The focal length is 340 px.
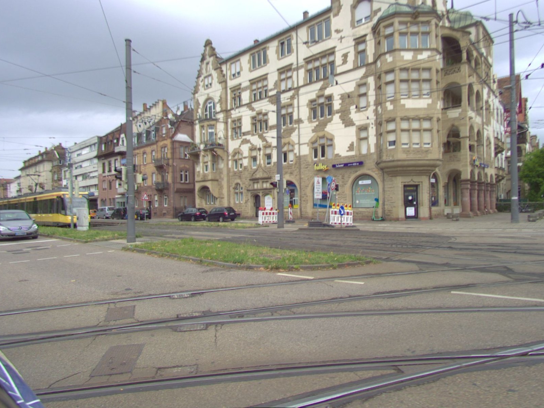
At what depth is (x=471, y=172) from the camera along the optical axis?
29.3m

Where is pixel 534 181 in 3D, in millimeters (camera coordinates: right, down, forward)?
(36800, -3125, 47118)

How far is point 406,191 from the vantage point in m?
26.5

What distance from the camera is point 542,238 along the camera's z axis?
41.0ft

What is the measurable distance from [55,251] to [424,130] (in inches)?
957

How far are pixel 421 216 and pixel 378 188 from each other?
383 centimetres

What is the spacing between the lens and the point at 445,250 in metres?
10.2

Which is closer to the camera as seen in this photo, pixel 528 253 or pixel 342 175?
pixel 528 253

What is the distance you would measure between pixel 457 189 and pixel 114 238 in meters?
30.6

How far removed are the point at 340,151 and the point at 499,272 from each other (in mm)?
23275

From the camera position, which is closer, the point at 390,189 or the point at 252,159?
the point at 390,189

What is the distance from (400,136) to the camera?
25.2 metres

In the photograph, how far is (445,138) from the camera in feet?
95.1

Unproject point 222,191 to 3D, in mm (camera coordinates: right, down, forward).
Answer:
(-5946, -1496, 40697)

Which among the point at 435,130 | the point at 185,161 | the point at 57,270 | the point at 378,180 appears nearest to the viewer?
the point at 57,270

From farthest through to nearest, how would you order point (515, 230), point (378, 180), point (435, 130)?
1. point (378, 180)
2. point (435, 130)
3. point (515, 230)

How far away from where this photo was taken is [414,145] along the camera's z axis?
25.4 metres

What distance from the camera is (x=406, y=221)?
2534 centimetres

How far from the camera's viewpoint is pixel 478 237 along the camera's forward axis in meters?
13.4

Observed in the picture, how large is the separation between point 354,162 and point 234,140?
16.3 metres

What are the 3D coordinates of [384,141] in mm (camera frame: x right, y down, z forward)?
(8589, -4592, 25757)

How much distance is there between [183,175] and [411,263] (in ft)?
148

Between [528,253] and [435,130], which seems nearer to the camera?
[528,253]
